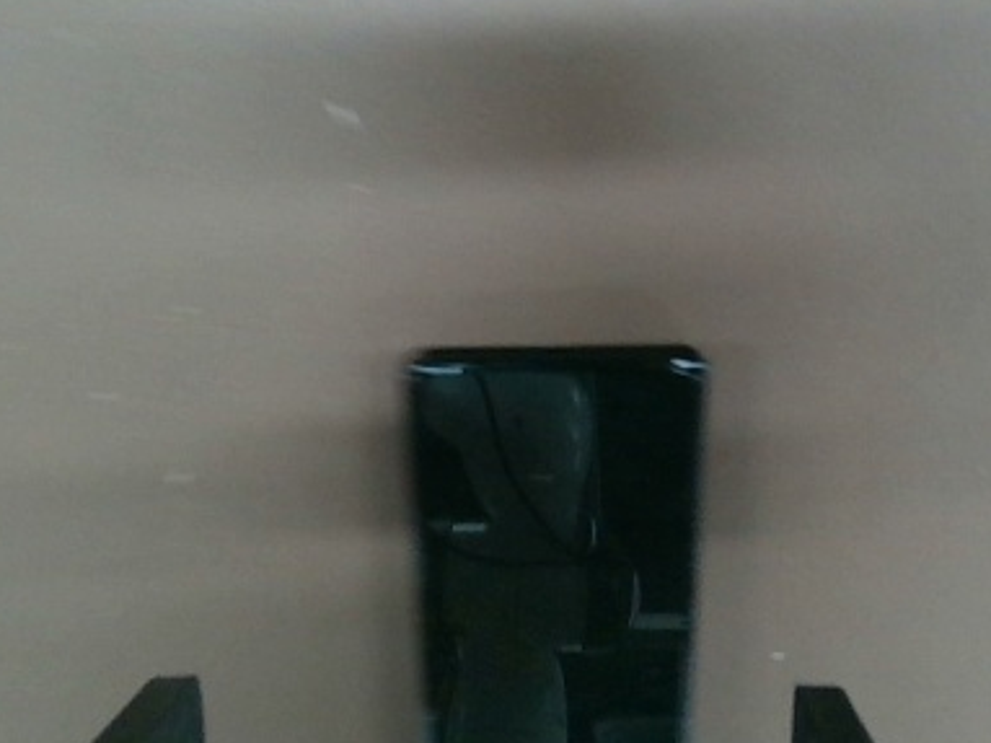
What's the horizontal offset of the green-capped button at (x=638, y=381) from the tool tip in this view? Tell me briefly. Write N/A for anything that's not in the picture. N/A
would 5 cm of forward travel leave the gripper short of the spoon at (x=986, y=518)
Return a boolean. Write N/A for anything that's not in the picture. N/A
